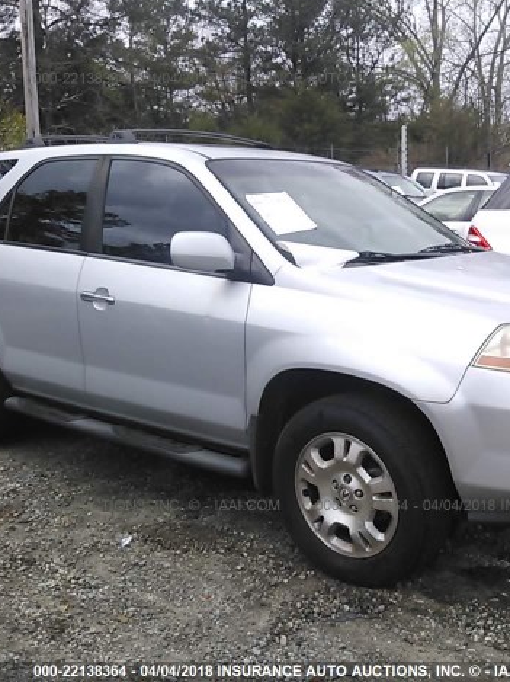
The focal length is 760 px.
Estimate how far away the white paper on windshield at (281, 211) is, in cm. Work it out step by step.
Endpoints: (245, 195), (316, 227)
Real size ≈ 35.1 cm
Size in pixels = sqrt((316 - 245)^2 + (227 - 195)^2) = 78 px
Depth = focal length * real size / size in pixels = 760 * 35.1 / 78 = 342.0 cm
